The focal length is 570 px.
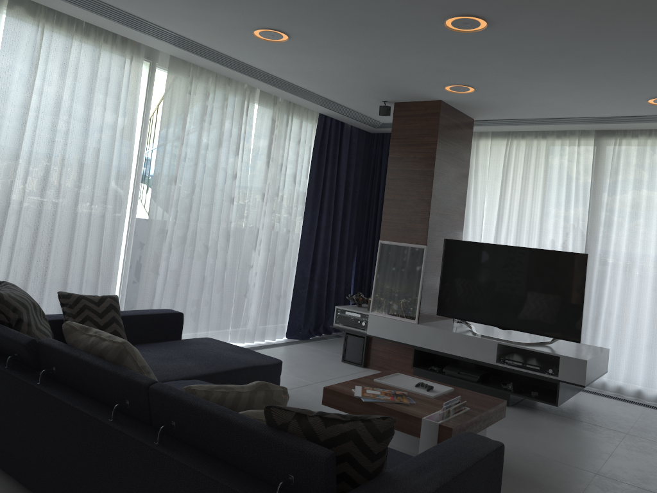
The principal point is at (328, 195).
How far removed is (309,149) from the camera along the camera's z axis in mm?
6355

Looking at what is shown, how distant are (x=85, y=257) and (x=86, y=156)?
776mm

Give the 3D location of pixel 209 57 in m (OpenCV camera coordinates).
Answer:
(-0.98, -1.14, 4.69)

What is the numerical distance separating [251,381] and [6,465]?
5.07 feet

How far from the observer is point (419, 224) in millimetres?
5199

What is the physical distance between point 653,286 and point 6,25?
580 cm

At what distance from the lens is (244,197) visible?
18.4ft

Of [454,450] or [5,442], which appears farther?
[5,442]

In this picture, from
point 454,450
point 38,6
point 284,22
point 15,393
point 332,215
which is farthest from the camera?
point 332,215

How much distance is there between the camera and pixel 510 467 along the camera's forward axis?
129 inches

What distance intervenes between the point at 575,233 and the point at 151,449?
197 inches

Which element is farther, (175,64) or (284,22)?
(175,64)

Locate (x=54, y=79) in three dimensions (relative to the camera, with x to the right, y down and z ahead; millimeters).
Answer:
(-1982, -837, 4094)

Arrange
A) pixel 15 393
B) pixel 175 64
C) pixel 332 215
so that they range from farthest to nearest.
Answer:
pixel 332 215
pixel 175 64
pixel 15 393

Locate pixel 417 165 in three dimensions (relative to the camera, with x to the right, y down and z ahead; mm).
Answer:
(829, -279, 5287)

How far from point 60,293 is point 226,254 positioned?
1.97 metres

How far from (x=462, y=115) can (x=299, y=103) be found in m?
1.70

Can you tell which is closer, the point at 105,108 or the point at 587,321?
the point at 105,108

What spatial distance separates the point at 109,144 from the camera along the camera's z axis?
14.6 ft

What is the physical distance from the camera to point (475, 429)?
304 centimetres

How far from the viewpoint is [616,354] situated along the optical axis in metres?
5.42

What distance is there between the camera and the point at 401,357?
515 cm

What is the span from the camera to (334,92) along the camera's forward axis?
5.40 meters
